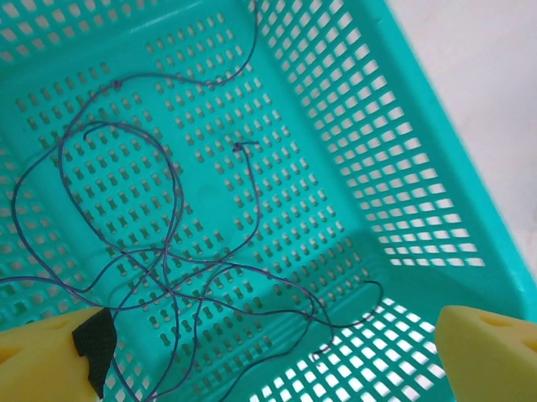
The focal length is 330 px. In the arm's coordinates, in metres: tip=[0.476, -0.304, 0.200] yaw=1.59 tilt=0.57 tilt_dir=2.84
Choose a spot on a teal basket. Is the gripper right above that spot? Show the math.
Teal basket: pixel (373, 194)
Going straight down, the gripper lands at: (232, 265)
Error right in the image ≈ 0.103 m
Error up in the image ≈ 0.051 m
Image right, in the arm's axes = (cos(yaw), sin(yaw)) = (cos(1.59), sin(1.59)) = (-0.019, 1.000)
Image up, in the arm's axes = (-sin(yaw), cos(yaw)) = (-1.000, -0.019)
Move = error right × image right + error up × image up = 0.103 × (-0.019, 1.000) + 0.051 × (-1.000, -0.019) = (-0.053, 0.102) m
Goal = tip + move = (0.476, -0.304) + (-0.053, 0.102) = (0.423, -0.202) m
Length of the move = √((-0.053)² + 0.102²) = 0.115 m
Lined up (within 0.02 m)? 0.115 ≥ 0.02, so no
